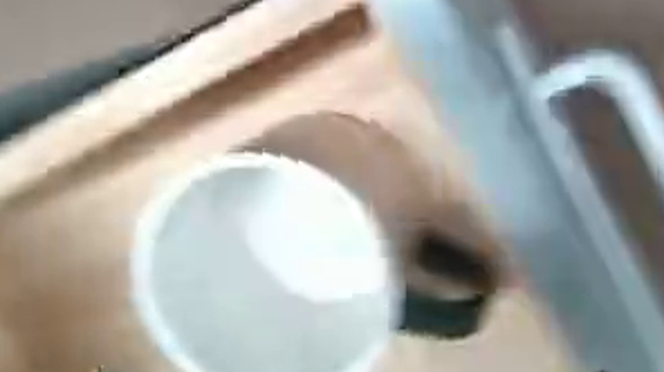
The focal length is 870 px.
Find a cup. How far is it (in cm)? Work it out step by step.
Position in the image: (288, 254)
Edge pixels: (151, 335), (431, 203)
Apparent span = √((431 − 151)² + (335 − 203)²) = 310 px
Real span ≈ 12.1 cm
Distance from the camera = focal length × real span ÷ apparent span = 870 × 12.1 ÷ 310 = 34.0 cm
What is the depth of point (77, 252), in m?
0.403
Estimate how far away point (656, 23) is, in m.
0.510
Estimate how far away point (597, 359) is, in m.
0.245
